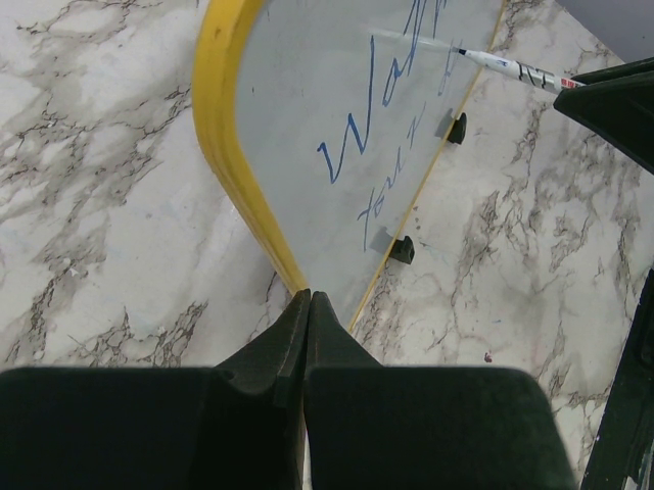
Tell me the distance from the viewpoint to the spot at x=202, y=92.
A: 0.153 m
B: 0.082 m
B

How far from the camera would you say the spot at x=75, y=189 is?
A: 0.147 m
B: 0.210 m
C: 0.103 m
D: 0.300 m
D

The spot at x=298, y=58 — depth?
A: 0.024 m
B: 0.012 m
C: 0.098 m
D: 0.049 m
C

Identify the one closer to the camera: the spot at x=245, y=95 or the spot at x=154, y=397.
A: the spot at x=245, y=95
B: the spot at x=154, y=397
B

What's the camera's distance to the spot at x=131, y=166?
A: 0.165 m
B: 0.315 m
C: 0.603 m
D: 1.154 m
B

Tell me the distance from the viewpoint to the spot at x=631, y=378.
A: 0.414 m
B: 0.275 m
A

Let me check the distance from the spot at x=75, y=189 to the spot at x=298, y=58.
A: 0.131 m
B: 0.574 m
C: 0.274 m
D: 0.063 m
C

